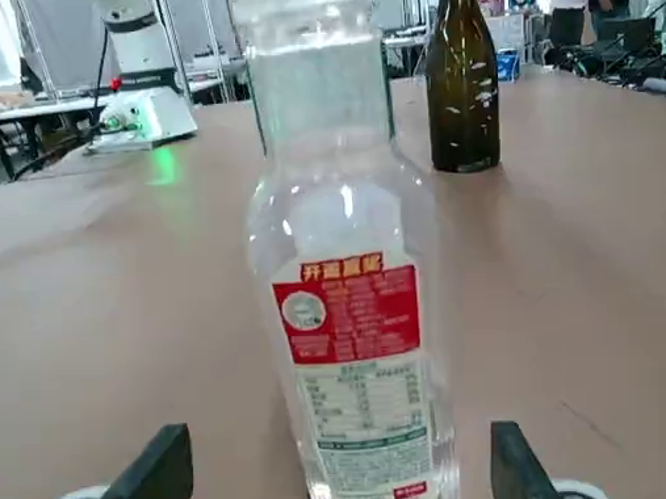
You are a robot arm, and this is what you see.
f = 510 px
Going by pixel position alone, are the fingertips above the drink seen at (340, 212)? no
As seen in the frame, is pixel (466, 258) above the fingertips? yes
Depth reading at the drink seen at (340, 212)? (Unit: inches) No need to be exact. 6 inches
